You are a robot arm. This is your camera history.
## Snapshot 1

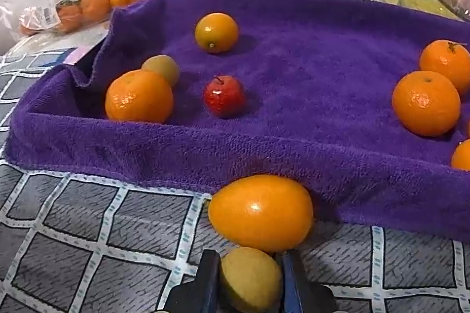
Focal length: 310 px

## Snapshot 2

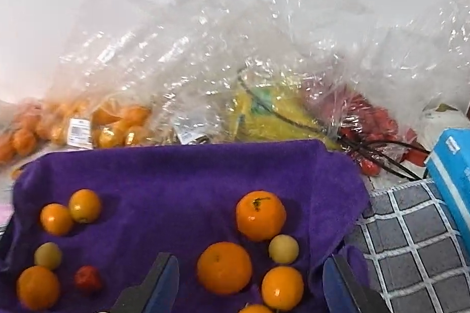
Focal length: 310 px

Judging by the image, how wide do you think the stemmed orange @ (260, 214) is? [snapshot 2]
approx. 42 millimetres
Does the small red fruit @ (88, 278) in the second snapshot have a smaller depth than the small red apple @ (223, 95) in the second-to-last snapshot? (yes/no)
no
